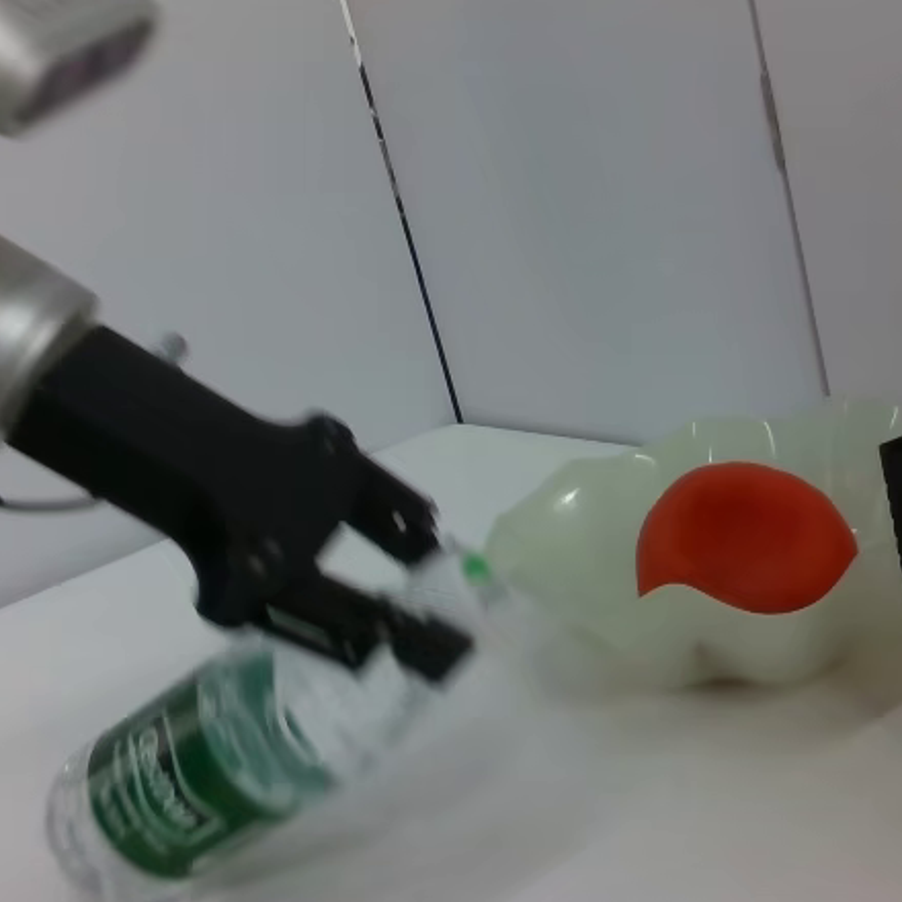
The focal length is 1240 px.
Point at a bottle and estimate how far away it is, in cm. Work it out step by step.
Location: (271, 724)
Endpoints: (178, 682), (280, 823)
Span in the image = √((280 − 178)² + (823 − 682)²) = 174 px
Actual span ≈ 5.4 cm
Distance = focal length × actual span ÷ span in the image = 1240 × 5.4 ÷ 174 = 38.5 cm
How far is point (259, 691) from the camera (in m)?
0.374
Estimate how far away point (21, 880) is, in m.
0.475
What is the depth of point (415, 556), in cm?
40.8
